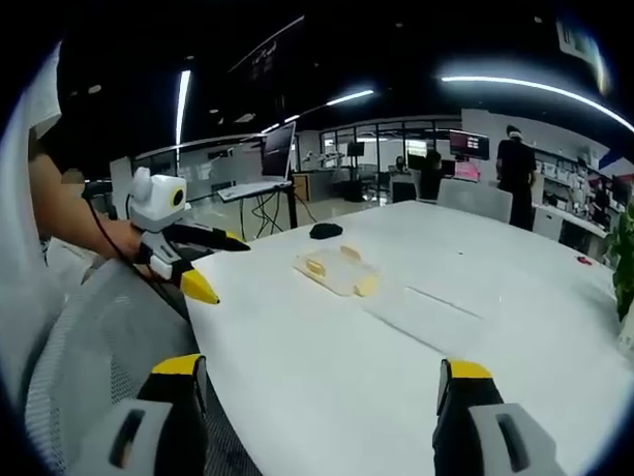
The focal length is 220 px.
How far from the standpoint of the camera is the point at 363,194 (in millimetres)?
5232

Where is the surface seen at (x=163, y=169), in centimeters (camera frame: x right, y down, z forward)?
(-396.6, -187.3, 445.9)

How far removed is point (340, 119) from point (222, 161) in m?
3.435

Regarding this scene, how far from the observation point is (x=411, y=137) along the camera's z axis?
4977 mm

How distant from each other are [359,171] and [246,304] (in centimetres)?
543.8

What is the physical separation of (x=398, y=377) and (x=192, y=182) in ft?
19.504

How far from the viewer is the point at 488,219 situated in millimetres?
813

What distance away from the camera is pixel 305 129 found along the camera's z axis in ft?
18.580

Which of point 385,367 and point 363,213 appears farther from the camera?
point 363,213

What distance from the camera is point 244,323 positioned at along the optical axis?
0.307m

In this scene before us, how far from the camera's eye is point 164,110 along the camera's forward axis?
2.931 meters

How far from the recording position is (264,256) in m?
0.550

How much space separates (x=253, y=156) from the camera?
18.171ft

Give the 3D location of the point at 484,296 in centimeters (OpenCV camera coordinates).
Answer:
(31.5, 10.3, 30.9)

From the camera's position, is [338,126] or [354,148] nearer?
[354,148]

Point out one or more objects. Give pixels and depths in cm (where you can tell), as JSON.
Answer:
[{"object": "grey mesh chair", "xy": [100, 341]}, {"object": "container", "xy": [338, 271], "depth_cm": 44.1}]

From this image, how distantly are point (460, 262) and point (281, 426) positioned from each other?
19.71 inches
